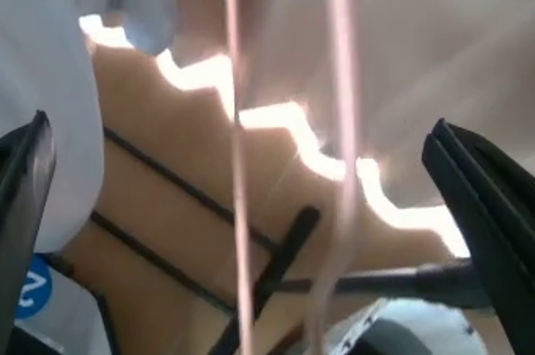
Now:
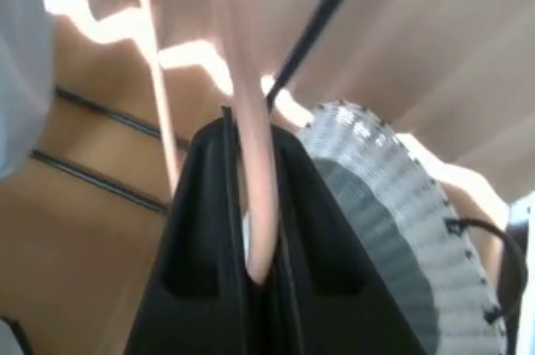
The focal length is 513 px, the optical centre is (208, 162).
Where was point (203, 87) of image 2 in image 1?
[285, 155]
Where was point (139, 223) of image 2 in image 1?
[186, 300]
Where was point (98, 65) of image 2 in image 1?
[175, 115]
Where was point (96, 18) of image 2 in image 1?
[179, 65]
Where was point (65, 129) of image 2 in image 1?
[127, 185]
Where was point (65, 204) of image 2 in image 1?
[115, 266]
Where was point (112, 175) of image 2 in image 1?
[168, 243]
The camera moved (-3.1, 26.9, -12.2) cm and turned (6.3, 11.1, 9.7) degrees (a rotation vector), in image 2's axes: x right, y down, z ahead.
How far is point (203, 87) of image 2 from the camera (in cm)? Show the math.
In image 1: (285, 155)
Lens distortion: small
Corrected for the turn = (285, 155) rotated by (-6.3, -11.1, -9.7) degrees = (188, 207)
Disparity in y = 207 - 87 = 120 px
Pixels from centre = 207 - 162 = 45 px
Depth = (focal length * move down - pixels from centre * move ahead) / disparity = (513 * 26.9 - 45 * (-12.2)) / 120 = (13799.7 - (-549)) / 120 = 14348.7 / 120 = 119.6 cm
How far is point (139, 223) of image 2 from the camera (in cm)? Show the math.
In image 1: (186, 300)
Lens distortion: small
Corrected for the turn = (186, 300) rotated by (-6.3, -11.1, -9.7) degrees = (112, 377)
Disparity in y = 377 - 223 = 154 px
Pixels from centre = 377 - 162 = 215 px
Depth = (focal length * move down - pixels from centre * move ahead) / disparity = (513 * 26.9 - 215 * (-12.2)) / 154 = (13799.7 - (-2623)) / 154 = 16422.7 / 154 = 106.6 cm
